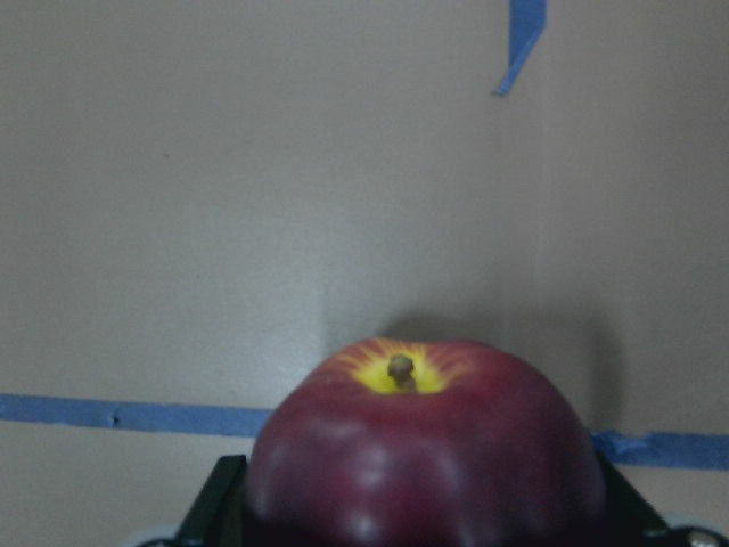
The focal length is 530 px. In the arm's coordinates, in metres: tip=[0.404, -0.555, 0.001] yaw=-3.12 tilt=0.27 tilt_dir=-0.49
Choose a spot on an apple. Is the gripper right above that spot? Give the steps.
Apple: pixel (422, 445)
Going straight down, the gripper lands at: (407, 460)
Gap right in the image: about 0.012 m
Gap up in the image: about 0.022 m
Image right, in the arm's axes = (cos(yaw), sin(yaw)) = (cos(-3.12), sin(-3.12)) = (-1.000, -0.022)
Image up, in the arm's axes = (-sin(yaw), cos(yaw)) = (0.022, -1.000)
Move = gap right * image right + gap up * image up = 0.012 * (-1.000, -0.022) + 0.022 * (0.022, -1.000) = (-0.012, -0.022) m
Goal = tip + move = (0.404, -0.555) + (-0.012, -0.022) = (0.392, -0.577) m
Length of the move = sqrt((-0.012)^2 + (-0.022)^2) = 0.025 m
Lined up (within 0.02 m)? 0.025 >= 0.02, so no
